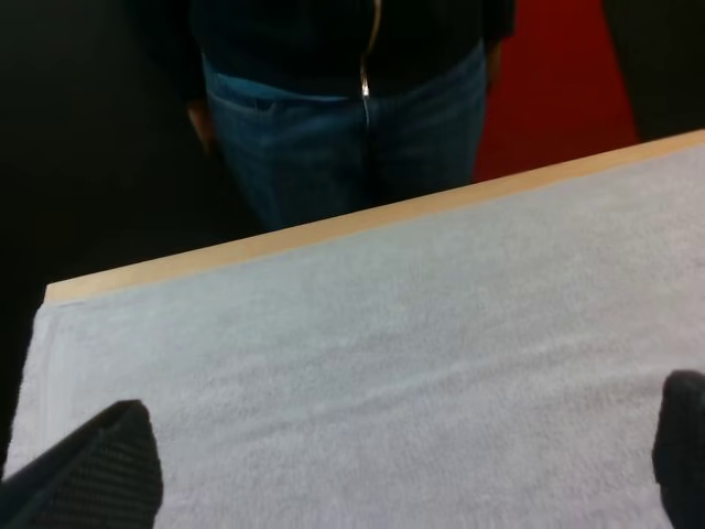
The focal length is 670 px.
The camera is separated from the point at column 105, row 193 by 43.9 in.
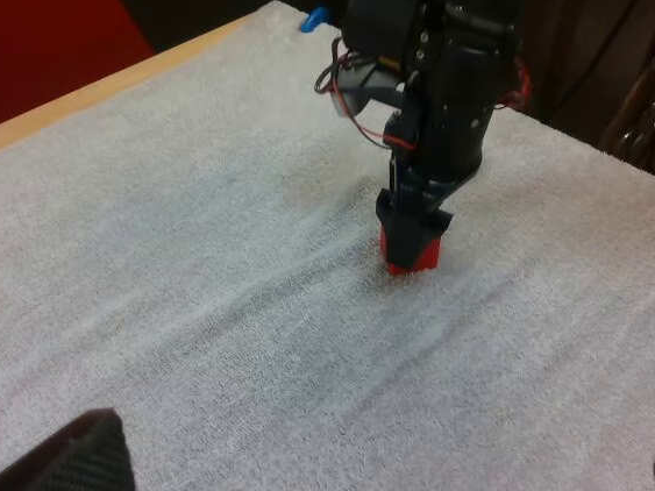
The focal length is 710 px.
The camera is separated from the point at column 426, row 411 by 17.9 in.
